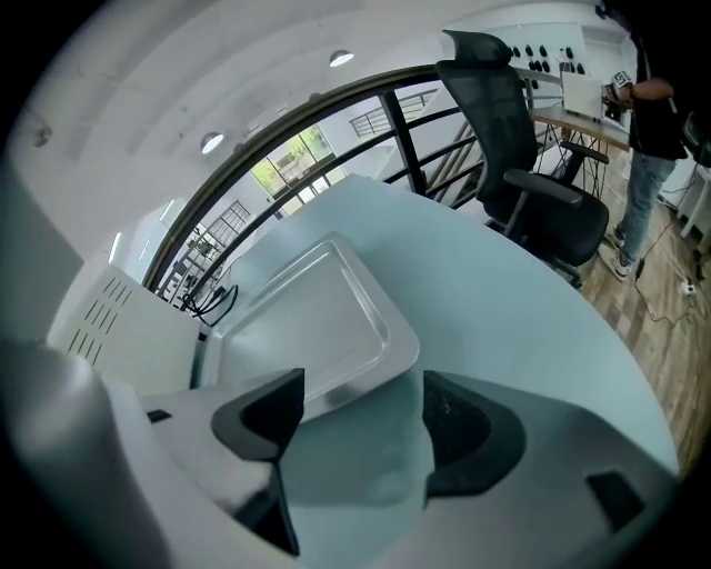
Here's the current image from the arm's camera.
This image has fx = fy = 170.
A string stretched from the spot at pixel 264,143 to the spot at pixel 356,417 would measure 69 centimeters.
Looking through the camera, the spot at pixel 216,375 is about 20 centimeters away.
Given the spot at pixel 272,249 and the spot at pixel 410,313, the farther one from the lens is the spot at pixel 272,249.
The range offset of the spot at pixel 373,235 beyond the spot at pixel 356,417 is 11 centimeters.
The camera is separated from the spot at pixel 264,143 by 39 centimeters.
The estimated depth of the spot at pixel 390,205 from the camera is 25 centimeters.
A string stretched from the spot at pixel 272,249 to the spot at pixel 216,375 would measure 28 centimeters.
